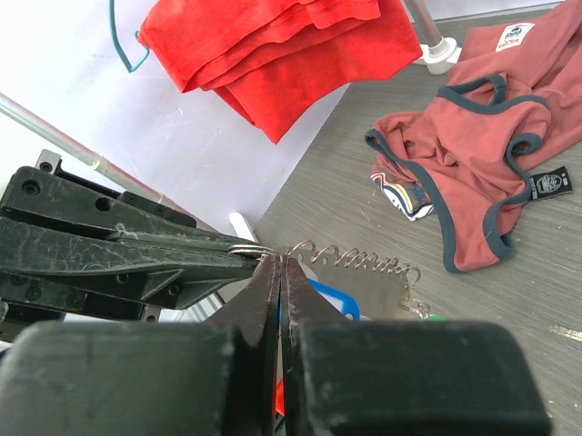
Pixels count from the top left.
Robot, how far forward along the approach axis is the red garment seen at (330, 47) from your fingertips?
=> 429 millimeters ahead.
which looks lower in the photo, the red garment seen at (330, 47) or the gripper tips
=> The gripper tips are lower in the photo.
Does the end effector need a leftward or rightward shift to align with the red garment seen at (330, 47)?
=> From what I can see, right.
